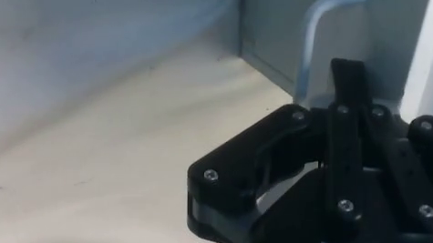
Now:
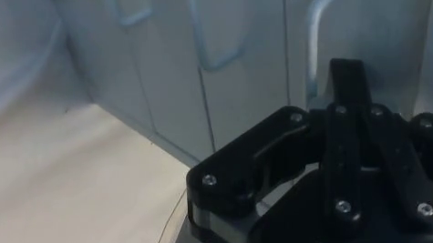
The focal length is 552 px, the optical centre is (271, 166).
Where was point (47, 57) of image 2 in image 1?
[223, 8]
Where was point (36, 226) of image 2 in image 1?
[164, 156]
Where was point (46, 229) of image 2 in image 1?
[169, 162]
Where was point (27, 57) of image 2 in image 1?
[210, 3]
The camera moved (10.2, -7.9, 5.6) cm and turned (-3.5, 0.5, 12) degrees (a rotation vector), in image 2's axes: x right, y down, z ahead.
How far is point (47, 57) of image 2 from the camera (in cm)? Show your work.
In image 1: (223, 8)
Lens distortion: small
Corrected for the turn = (223, 8) rotated by (3.5, -0.5, -12) degrees = (181, -15)
Parallax in x = 181 - 47 = 134 px
Pixels from centre = 181 - 271 = -90 px
Depth = (focal length · move right - pixels from centre · move ahead) / parallax = (552 · 10.2 - (-90) · 5.6) / 134 = (5630.4 - (-504)) / 134 = 6134.4 / 134 = 45.8 cm
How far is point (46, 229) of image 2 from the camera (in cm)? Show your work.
In image 1: (169, 162)
Lens distortion: small
Corrected for the turn = (169, 162) rotated by (3.5, -0.5, -12) degrees = (162, 150)
Parallax in x = 162 - 46 = 116 px
Pixels from centre = 162 - 271 = -109 px
Depth = (focal length · move right - pixels from centre · move ahead) / parallax = (552 · 10.2 - (-109) · 5.6) / 116 = (5630.4 - (-610.4)) / 116 = 6240.8 / 116 = 53.8 cm
